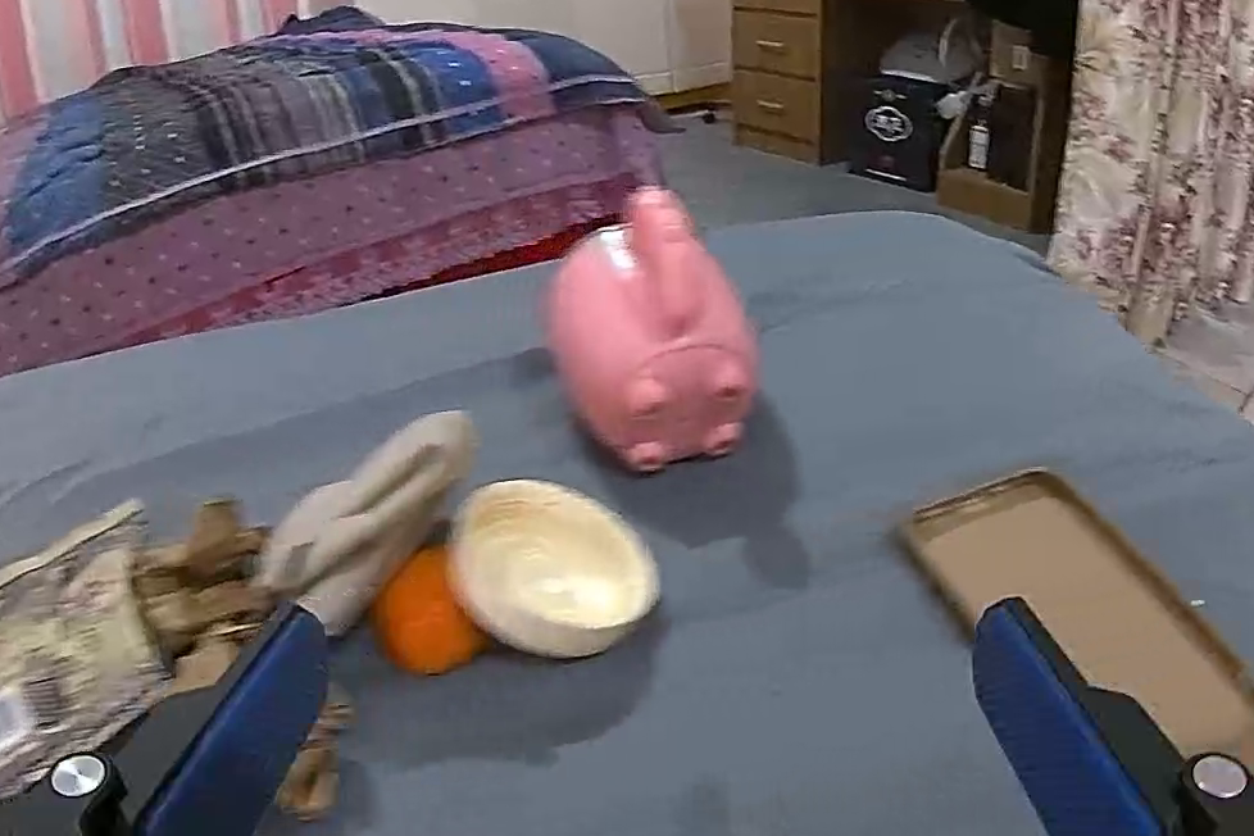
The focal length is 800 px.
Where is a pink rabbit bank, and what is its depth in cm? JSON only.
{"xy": [654, 358], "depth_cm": 26.9}
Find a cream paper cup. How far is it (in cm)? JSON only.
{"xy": [558, 563], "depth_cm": 22.8}
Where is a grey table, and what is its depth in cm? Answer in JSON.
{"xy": [648, 807], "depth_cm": 18.1}
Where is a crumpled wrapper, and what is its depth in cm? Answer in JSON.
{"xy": [58, 640], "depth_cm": 18.8}
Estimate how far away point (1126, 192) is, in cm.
99.3
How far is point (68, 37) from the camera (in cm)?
202.7
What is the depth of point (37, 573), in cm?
22.5
